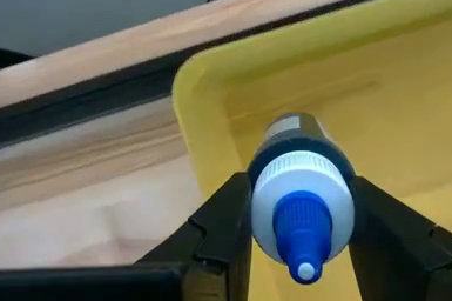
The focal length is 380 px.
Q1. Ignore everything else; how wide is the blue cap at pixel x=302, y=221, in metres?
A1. 0.012 metres.

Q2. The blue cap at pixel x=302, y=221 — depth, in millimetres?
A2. 83 millimetres.

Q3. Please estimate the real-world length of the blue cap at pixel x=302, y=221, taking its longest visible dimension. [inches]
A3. 0.8 inches.

